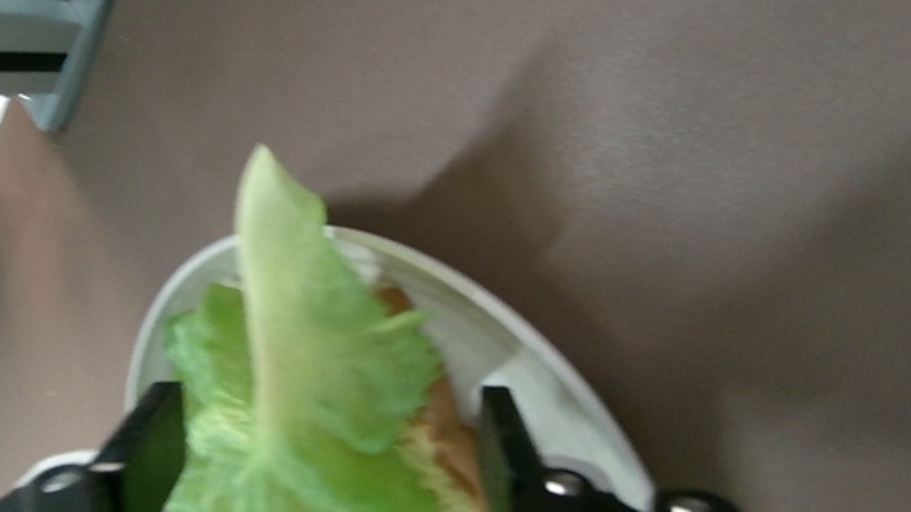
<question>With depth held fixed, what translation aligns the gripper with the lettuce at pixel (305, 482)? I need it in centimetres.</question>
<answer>Left by 0.8 centimetres and down by 1.9 centimetres.</answer>
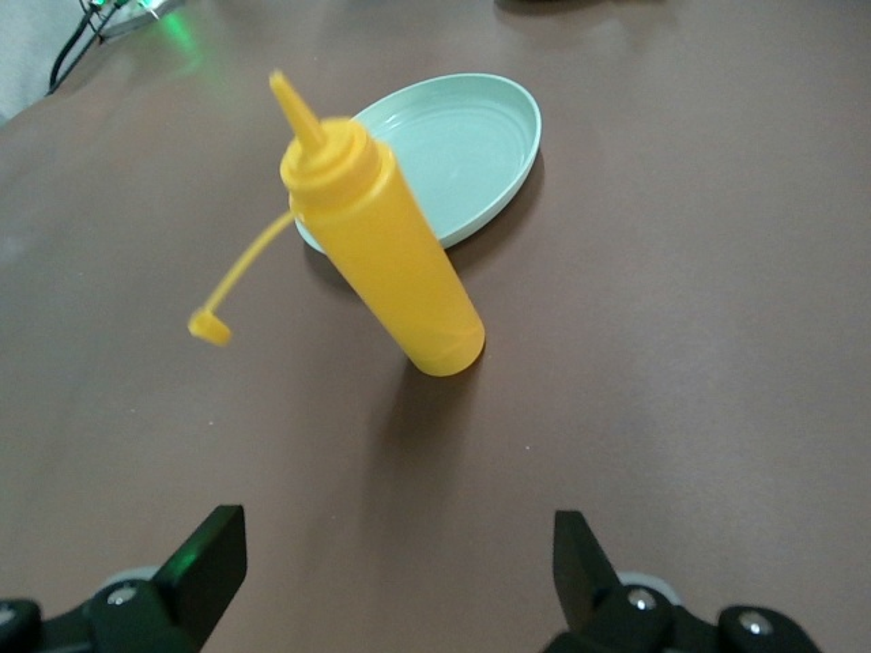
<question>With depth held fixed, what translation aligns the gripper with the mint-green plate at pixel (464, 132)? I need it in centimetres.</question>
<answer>Right by 3.4 centimetres and up by 18.5 centimetres.</answer>
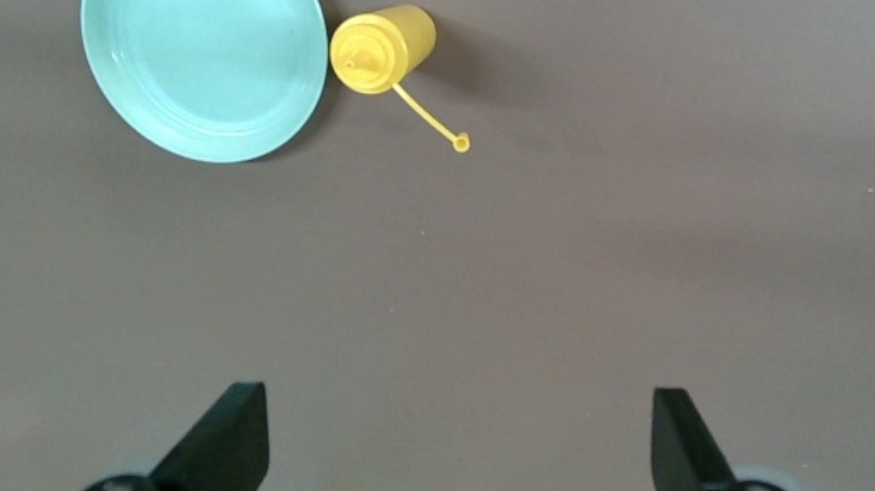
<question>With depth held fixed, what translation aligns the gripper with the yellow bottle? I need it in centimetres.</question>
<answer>Left by 6.4 centimetres and up by 10.0 centimetres.</answer>
